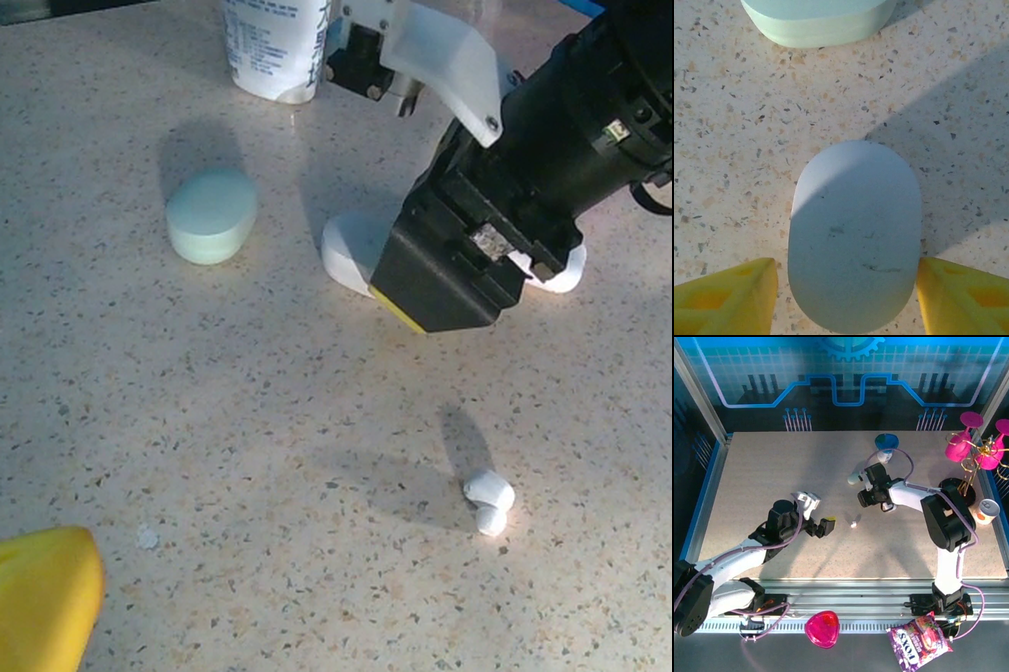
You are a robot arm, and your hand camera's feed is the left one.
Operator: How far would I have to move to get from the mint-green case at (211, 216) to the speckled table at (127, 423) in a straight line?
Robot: 11.5 cm.
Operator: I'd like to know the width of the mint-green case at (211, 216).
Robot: 4.5 cm.
